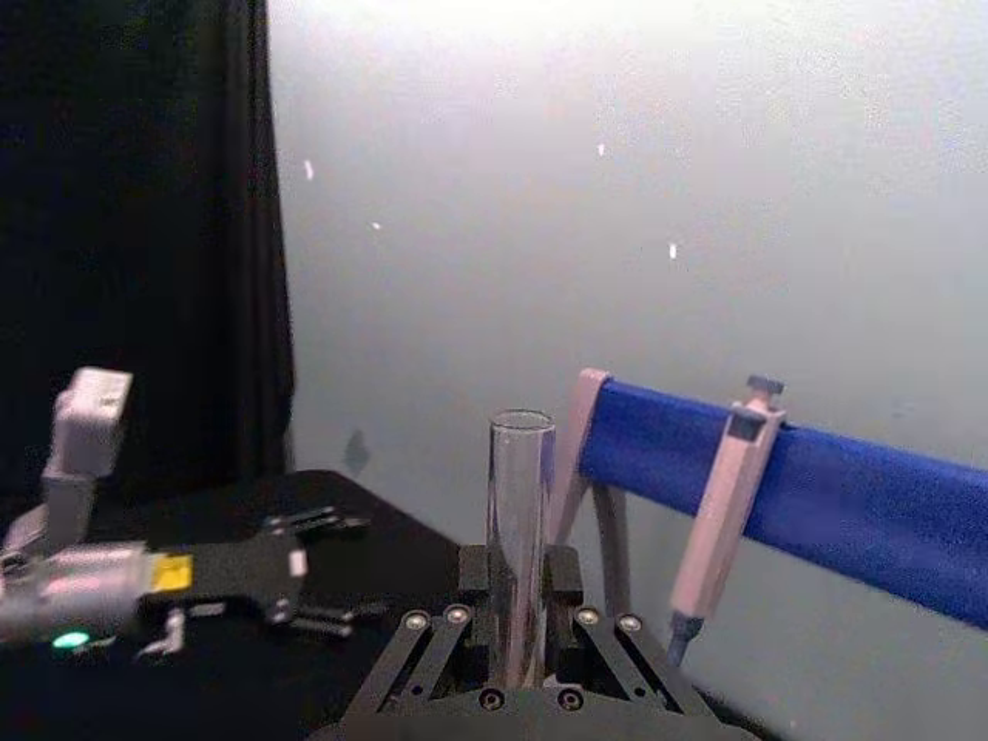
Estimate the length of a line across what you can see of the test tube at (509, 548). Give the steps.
True size ≈ 1.3 cm
Edges: (488, 548), (542, 549)
Size in pixels = √((542 - 488)² + (549 - 548)²) = 54 px
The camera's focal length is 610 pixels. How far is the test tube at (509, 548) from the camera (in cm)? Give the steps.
Depth = focal length × true size / size in pixels = 610 × 1.3 / 54 = 14.7 cm
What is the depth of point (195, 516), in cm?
76.5
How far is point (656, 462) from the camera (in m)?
0.387
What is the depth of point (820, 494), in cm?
31.6
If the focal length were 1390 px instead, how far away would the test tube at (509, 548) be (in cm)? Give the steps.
Depth = focal length × true size / size in pixels = 1390 × 1.3 / 54 = 33.5 cm
